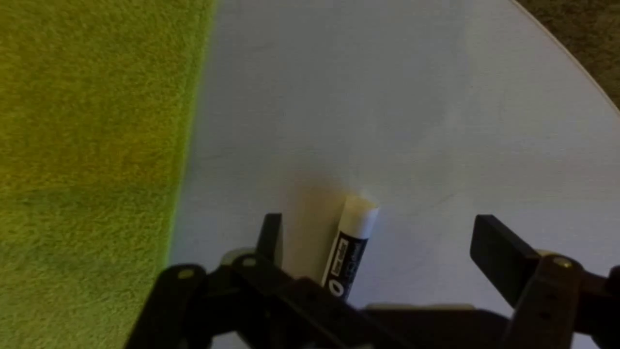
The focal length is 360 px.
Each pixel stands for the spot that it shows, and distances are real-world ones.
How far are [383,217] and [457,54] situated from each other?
0.097m

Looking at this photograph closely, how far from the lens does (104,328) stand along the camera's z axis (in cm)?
19.3

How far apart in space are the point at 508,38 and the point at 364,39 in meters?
0.079

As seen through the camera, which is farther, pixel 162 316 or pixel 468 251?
pixel 468 251

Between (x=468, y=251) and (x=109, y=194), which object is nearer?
(x=109, y=194)

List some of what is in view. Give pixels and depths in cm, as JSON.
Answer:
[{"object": "marker", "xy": [349, 249], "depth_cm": 18.8}]

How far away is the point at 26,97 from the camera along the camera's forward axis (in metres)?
0.154

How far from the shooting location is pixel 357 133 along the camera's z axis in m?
0.189

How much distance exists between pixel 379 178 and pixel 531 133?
0.094 m

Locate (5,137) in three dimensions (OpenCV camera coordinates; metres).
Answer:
(-0.135, -0.017, 0.157)

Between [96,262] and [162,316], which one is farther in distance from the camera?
[96,262]

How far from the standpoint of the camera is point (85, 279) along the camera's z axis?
0.600 ft

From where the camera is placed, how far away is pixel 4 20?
0.474ft

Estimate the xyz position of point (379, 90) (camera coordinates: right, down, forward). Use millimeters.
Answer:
(35, -44, 184)

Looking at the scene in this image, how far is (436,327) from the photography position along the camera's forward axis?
0.089 meters

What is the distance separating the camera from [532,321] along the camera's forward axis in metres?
0.082

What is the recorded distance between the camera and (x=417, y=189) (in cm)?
20.6

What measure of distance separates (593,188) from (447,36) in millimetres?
143
